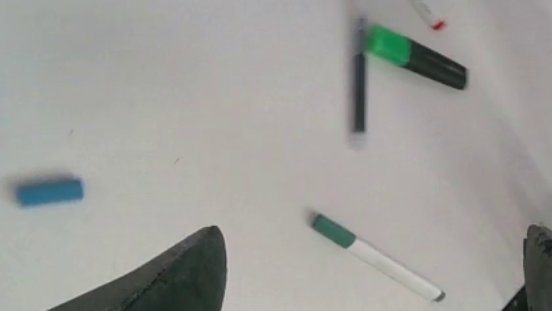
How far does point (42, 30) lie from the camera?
35.8 cm

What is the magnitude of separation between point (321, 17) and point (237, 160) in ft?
0.471

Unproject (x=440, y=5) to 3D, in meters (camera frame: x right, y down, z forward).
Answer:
(0.156, -0.142, 0.519)

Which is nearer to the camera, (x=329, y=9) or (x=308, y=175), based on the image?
(x=308, y=175)

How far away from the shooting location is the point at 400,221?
43.3cm

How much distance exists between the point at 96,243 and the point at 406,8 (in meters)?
0.324

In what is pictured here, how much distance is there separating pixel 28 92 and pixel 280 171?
0.157 meters

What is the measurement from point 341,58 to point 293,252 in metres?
0.161

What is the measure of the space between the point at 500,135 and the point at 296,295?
0.263m

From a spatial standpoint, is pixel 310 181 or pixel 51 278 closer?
pixel 51 278

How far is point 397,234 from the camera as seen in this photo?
428 mm

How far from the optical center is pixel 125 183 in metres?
0.354

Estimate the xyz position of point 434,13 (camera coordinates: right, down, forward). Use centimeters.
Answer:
(14.7, -13.2, 51.1)

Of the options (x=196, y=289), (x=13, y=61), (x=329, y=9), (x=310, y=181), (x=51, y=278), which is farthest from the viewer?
(x=329, y=9)

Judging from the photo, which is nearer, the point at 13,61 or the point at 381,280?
the point at 13,61

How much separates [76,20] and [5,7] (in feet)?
0.118

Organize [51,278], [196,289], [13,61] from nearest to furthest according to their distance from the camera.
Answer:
[196,289], [51,278], [13,61]

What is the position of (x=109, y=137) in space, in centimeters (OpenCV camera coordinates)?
(-9.6, -1.1, 35.7)

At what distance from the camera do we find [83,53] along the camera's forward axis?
1.193 ft

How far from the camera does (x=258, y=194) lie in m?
0.387

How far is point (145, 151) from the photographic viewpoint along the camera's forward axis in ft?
1.194

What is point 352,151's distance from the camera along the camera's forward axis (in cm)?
43.0

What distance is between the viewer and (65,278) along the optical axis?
1.070ft
